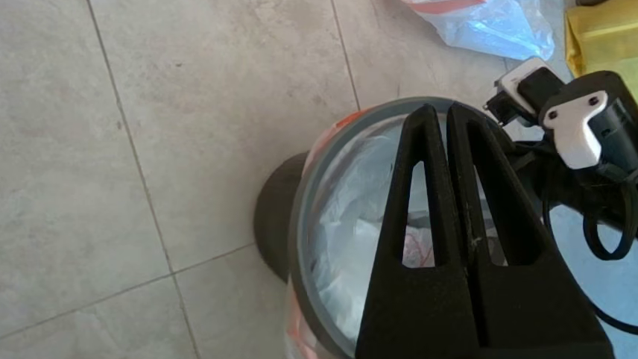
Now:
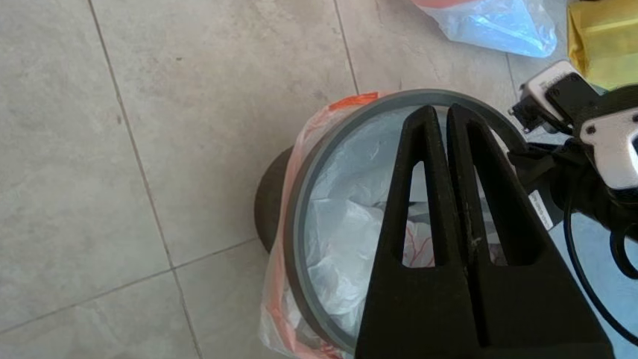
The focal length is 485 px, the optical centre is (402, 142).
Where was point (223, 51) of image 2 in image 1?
[222, 57]
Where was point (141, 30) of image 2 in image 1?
[142, 37]
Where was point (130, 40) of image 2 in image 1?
[130, 46]
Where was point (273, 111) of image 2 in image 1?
[273, 116]
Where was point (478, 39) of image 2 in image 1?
[476, 45]
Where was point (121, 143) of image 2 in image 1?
[121, 149]
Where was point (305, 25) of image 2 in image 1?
[304, 30]
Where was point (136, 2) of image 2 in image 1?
[136, 9]
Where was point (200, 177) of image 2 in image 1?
[199, 182]
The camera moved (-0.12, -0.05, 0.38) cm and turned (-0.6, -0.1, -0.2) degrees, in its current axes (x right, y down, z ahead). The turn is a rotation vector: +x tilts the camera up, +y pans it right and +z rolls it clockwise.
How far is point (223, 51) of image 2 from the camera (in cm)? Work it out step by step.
Same point in image 1: (222, 57)
Lens distortion: small
Corrected for the turn = (222, 57) rotated by (0.6, 0.1, 0.2) degrees = (223, 51)
Disparity in x = 223 - 223 = 0 px, too small to triangulate
Depth ~ 64.3 cm
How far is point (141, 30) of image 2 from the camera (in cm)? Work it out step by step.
Same point in image 1: (142, 37)
Lens distortion: small
Corrected for the turn = (142, 37) rotated by (0.6, 0.1, 0.2) degrees = (143, 31)
Disparity in x = 143 - 141 = 2 px, too small to triangulate
Depth ~ 59.9 cm
